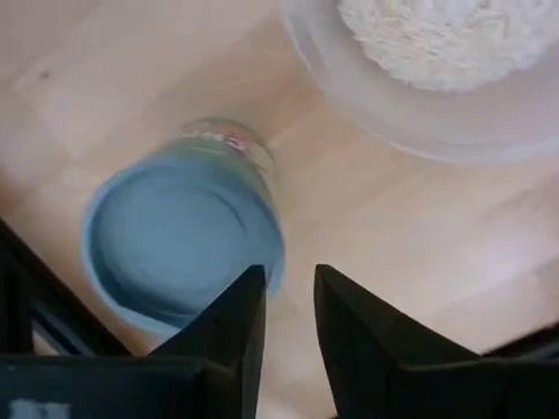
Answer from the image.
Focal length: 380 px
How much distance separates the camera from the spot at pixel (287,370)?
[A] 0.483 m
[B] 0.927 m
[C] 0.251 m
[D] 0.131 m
[C]
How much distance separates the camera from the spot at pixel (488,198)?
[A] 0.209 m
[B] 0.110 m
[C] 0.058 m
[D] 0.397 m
[A]
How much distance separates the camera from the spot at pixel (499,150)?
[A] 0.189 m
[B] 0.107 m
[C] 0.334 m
[A]
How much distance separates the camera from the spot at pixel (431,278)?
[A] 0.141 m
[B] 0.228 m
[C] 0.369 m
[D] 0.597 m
[B]
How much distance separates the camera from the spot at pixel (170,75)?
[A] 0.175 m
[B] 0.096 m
[A]
